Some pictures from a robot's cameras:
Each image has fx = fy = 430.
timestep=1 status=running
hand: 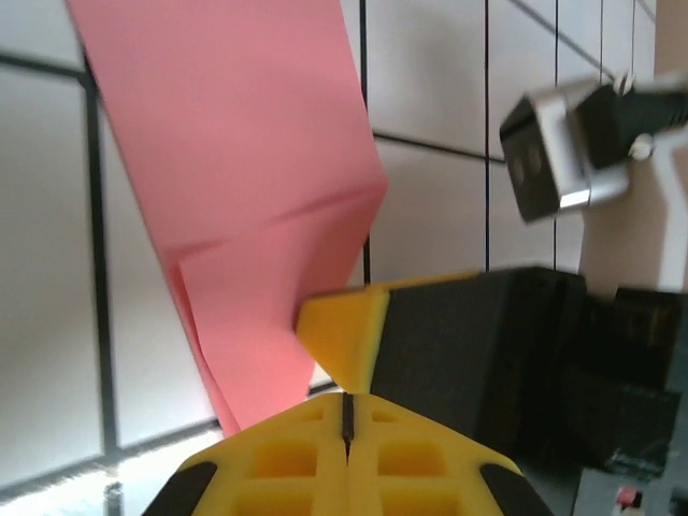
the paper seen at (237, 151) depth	5.3 in
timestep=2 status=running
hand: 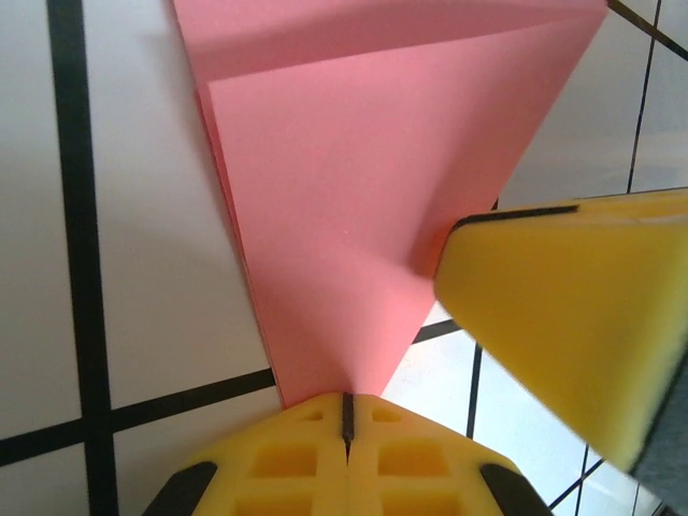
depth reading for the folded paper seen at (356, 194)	3.1 in
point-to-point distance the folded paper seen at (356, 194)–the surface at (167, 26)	1.6 in
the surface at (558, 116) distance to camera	5.2 in
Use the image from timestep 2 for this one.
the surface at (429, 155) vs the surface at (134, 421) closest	The surface at (134, 421)
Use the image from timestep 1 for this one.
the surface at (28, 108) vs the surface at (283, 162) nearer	The surface at (28, 108)
